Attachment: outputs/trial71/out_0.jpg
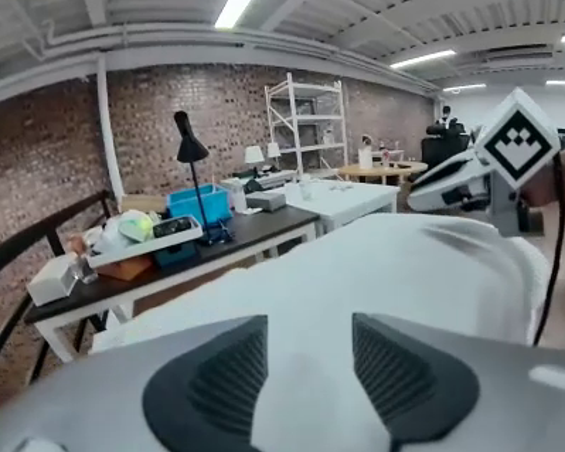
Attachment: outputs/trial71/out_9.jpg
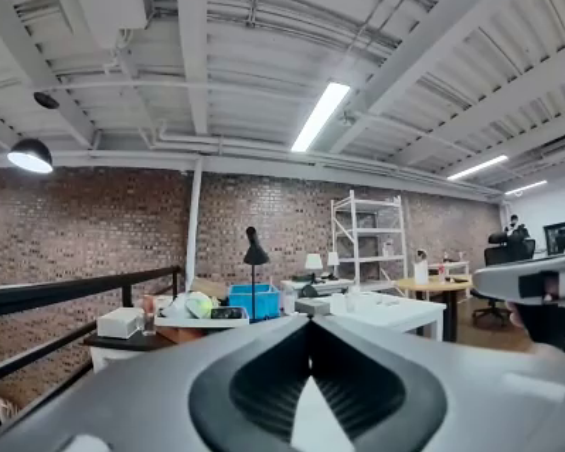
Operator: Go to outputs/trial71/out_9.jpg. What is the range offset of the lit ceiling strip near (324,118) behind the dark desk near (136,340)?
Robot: It's 1.10 m deeper.
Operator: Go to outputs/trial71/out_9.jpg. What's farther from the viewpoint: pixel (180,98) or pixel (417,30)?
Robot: The farther one is pixel (180,98).
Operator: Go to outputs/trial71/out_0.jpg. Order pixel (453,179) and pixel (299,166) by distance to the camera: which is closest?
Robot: That's pixel (453,179).
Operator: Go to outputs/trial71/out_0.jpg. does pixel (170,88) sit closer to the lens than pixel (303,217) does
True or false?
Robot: False
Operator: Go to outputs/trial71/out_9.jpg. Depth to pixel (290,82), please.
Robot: Somewhere near 2.11 m.
